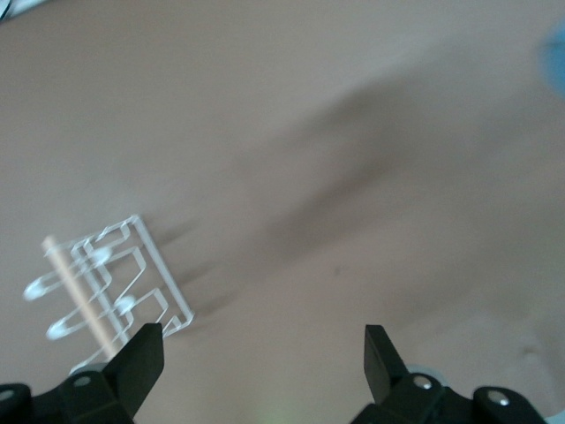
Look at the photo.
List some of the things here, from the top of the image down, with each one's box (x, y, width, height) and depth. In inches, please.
white wire rack: [24, 216, 170, 156], 25.4 in
light wooden stick: [41, 236, 77, 124], 18.5 in

